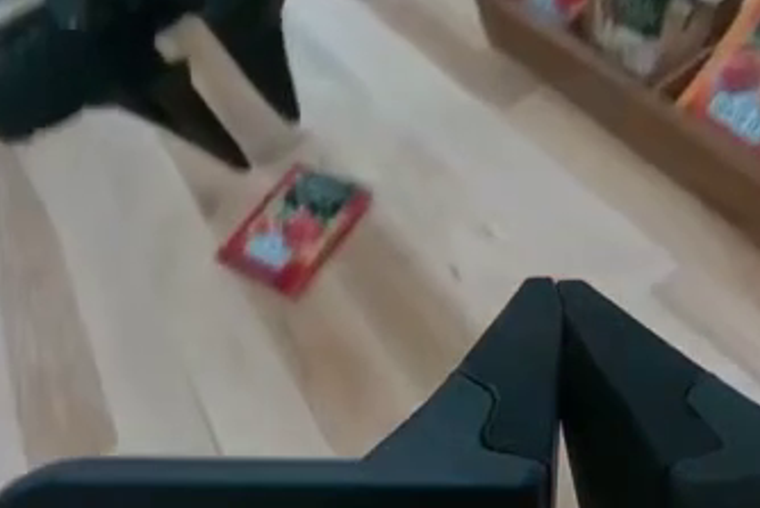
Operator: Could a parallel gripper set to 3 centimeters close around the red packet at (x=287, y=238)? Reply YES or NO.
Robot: NO
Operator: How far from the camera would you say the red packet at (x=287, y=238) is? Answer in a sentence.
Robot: The depth is 41.8 centimeters.
